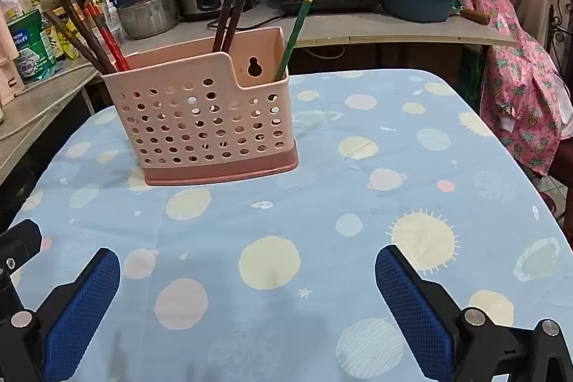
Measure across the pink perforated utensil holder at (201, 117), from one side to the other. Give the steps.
True size ≈ 16.0 cm
Edge pixels: (190, 40), (214, 182)
Size in the image = √((214 − 190)² + (182 − 40)²) = 144 px
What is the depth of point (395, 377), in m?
0.16
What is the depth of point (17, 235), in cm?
12.1
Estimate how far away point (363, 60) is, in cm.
74.2
